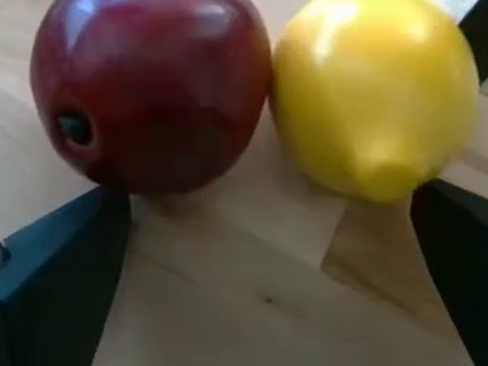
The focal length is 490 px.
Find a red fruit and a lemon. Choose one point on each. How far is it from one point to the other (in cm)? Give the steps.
Red fruit: at (152, 56), depth ≈ 8.3 cm
Lemon: at (377, 79), depth ≈ 9.0 cm
Offset across the image ≈ 4.0 cm
Depth offset = 9.0 − 8.3 = 0.7 cm
Total distance = √(offset across the image² + depth offset²) = √(4.0² + 0.7²) = 4.1 cm
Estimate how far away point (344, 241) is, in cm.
11.7
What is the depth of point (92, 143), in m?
0.086
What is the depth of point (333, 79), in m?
0.092
